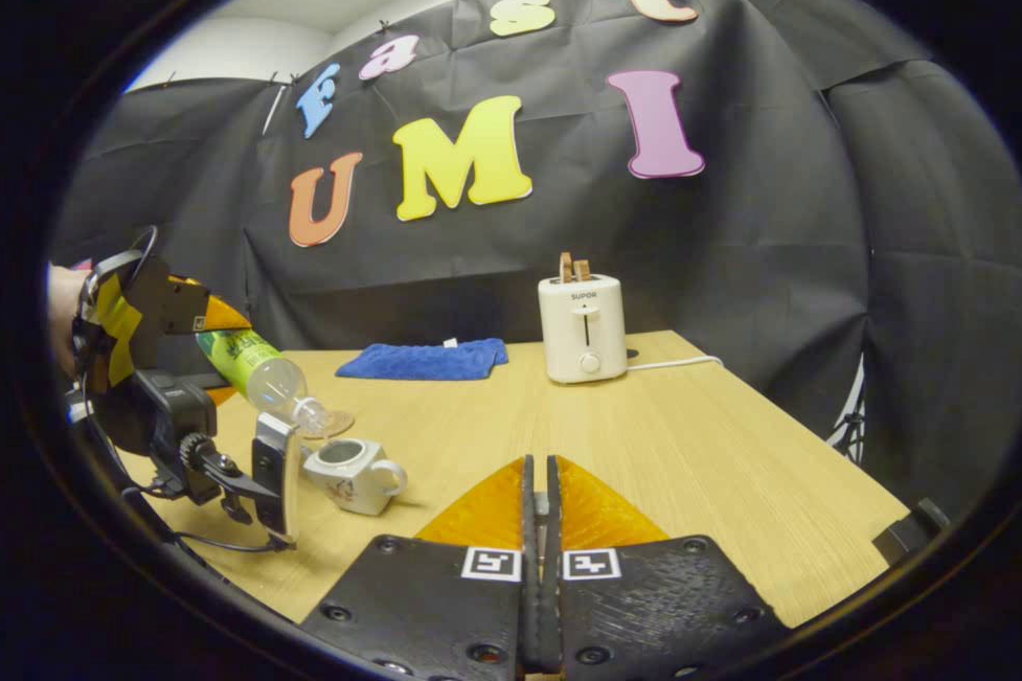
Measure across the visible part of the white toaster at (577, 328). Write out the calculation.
Physical size ≈ 12.0 cm
Edges: (543, 332), (624, 323)
Size in pixels = √((624 − 543)² + (332 − 323)²) = 81 px
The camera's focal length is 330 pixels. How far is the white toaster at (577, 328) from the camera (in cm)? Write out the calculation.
Depth = focal length × physical size ÷ size in pixels = 330 × 12.0 ÷ 81 = 48.9 cm
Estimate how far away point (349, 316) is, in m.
0.817
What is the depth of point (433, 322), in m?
0.782
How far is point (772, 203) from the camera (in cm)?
52.9
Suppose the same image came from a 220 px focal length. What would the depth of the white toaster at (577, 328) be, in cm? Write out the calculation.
Depth = focal length × physical size ÷ size in pixels = 220 × 12.0 ÷ 81 = 32.6 cm
